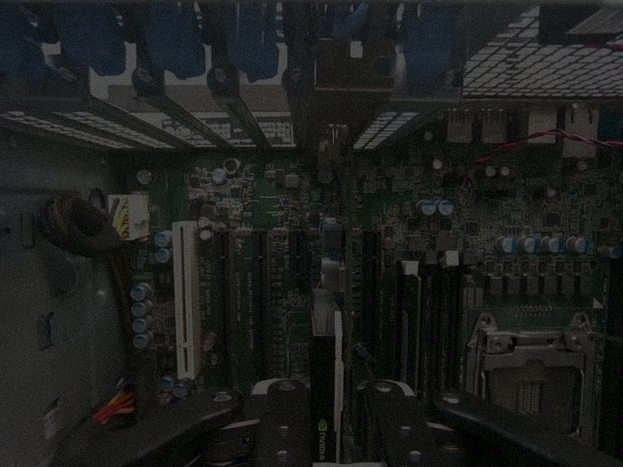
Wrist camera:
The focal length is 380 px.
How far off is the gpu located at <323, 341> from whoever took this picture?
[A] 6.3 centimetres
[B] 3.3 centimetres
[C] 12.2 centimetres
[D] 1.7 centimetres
[C]
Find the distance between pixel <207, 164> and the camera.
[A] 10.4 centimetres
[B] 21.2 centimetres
[B]
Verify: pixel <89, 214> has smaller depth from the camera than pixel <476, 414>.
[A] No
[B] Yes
[A]
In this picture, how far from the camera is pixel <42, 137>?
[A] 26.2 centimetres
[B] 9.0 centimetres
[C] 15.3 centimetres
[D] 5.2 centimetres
[C]
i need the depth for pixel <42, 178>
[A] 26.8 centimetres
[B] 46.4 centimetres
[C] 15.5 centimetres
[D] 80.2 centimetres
[C]
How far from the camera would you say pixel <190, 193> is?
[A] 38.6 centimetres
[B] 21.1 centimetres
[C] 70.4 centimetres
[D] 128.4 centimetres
[B]
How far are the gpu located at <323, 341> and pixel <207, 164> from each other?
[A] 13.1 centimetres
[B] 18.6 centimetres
[A]
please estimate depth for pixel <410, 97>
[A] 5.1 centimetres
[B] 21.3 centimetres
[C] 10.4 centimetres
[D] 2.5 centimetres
[C]
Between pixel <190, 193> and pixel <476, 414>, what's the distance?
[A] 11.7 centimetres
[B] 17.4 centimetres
[B]
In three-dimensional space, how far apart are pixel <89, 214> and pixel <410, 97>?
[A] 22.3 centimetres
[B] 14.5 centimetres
[B]
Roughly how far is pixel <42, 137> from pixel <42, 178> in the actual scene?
1.6 centimetres
